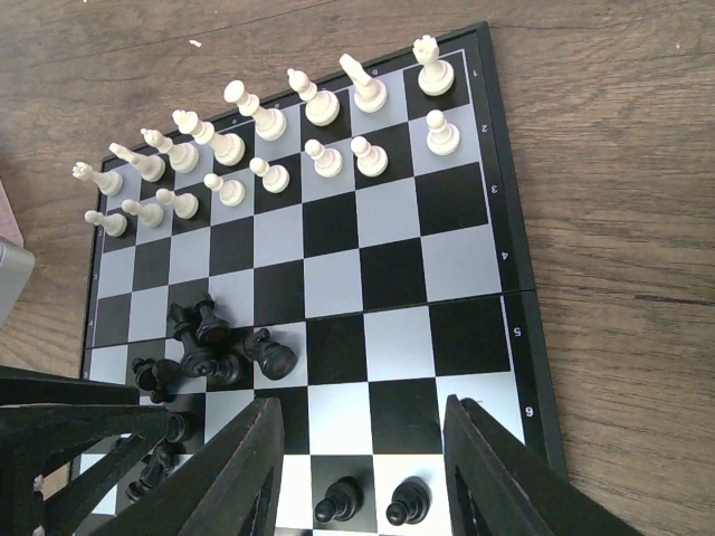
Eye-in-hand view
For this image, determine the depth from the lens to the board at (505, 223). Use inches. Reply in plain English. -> Relative to the camera, the board at (505, 223) sits at a depth of 7.6 in.
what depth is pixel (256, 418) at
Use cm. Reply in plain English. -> The range from the camera to pixel (256, 418) is 8.3 cm.
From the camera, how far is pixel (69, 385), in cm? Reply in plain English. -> From where the picture was taken, pixel (69, 385) is about 19.4 cm away.
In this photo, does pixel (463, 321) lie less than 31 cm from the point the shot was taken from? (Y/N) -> Y
